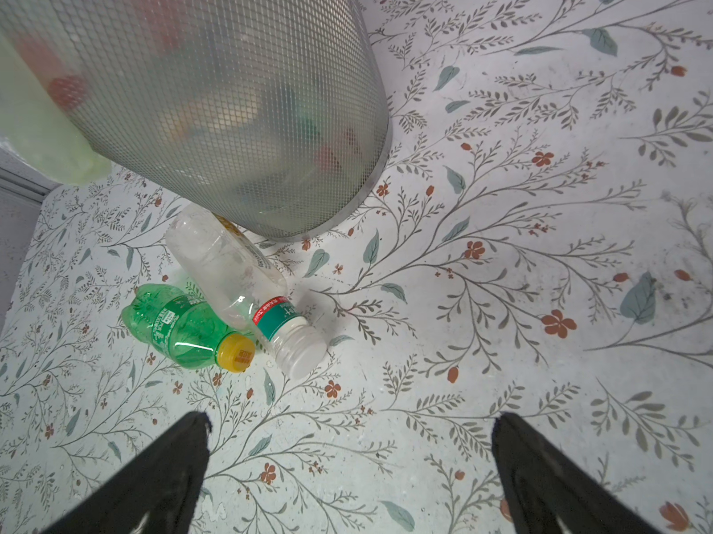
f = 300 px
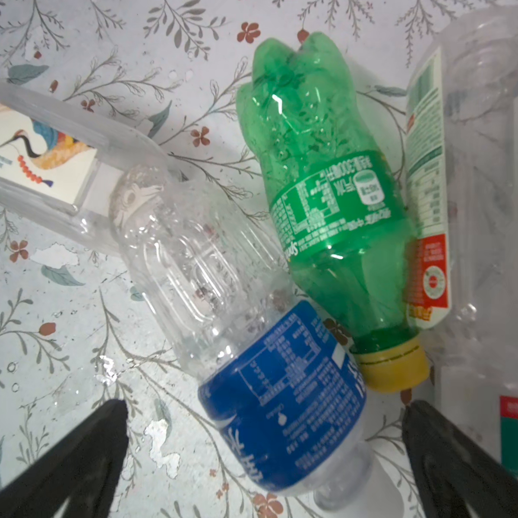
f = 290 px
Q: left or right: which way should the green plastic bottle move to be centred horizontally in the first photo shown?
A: right
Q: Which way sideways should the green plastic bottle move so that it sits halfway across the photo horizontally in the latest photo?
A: left
